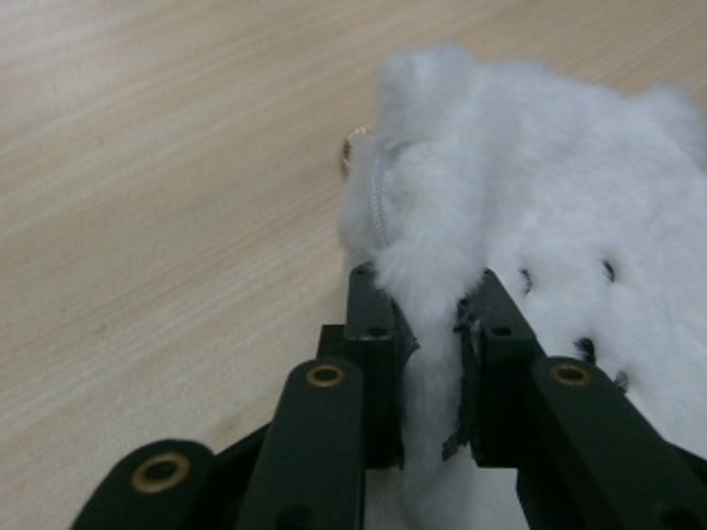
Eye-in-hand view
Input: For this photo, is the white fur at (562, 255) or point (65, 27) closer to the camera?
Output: The white fur at (562, 255).
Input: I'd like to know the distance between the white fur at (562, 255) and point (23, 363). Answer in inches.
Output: Around 6.0in.
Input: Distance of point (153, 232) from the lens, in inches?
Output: Around 5.9in.
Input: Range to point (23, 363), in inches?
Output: Around 5.2in.
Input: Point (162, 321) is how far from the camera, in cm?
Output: Around 13.9cm.
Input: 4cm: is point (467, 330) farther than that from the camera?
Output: Yes.
